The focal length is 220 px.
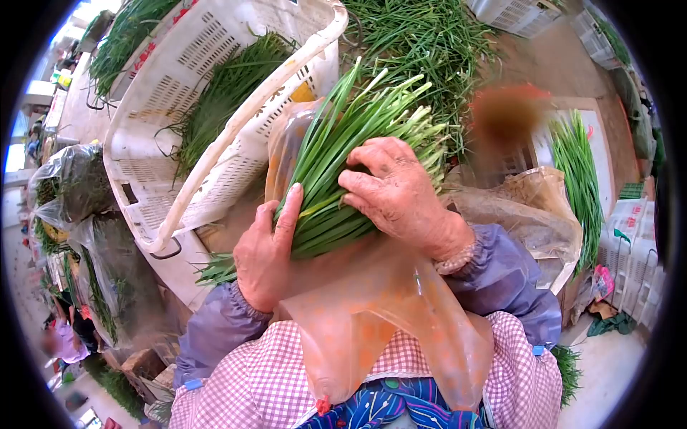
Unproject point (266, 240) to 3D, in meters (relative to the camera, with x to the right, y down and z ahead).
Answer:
(-0.081, 0.027, 0.240)

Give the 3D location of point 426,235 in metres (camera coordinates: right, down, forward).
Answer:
(0.092, 0.019, 0.214)

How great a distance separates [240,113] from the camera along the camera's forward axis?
0.306 metres

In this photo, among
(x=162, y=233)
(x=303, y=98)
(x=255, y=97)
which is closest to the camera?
(x=255, y=97)

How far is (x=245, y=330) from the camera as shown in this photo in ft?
0.732

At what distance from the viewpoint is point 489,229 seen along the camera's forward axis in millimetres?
224

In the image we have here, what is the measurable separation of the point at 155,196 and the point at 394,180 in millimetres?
676

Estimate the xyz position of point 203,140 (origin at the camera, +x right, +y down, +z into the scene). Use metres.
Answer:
(-0.437, -0.250, 0.587)

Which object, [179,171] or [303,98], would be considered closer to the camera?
[303,98]

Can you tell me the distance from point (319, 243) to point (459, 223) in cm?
16.8

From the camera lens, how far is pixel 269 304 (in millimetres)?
244

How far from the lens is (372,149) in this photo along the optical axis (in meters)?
0.204

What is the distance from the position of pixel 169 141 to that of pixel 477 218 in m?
1.021

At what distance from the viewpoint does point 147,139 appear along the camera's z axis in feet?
1.661

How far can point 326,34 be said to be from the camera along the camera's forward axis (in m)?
0.273

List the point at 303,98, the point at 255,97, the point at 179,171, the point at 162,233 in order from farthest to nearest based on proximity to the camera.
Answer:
the point at 179,171
the point at 303,98
the point at 162,233
the point at 255,97

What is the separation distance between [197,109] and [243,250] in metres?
0.730

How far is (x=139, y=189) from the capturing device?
443mm

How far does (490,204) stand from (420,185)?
293 millimetres

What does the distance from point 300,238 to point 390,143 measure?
0.147 m

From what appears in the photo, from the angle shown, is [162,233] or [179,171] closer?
[162,233]

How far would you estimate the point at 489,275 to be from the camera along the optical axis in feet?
0.618
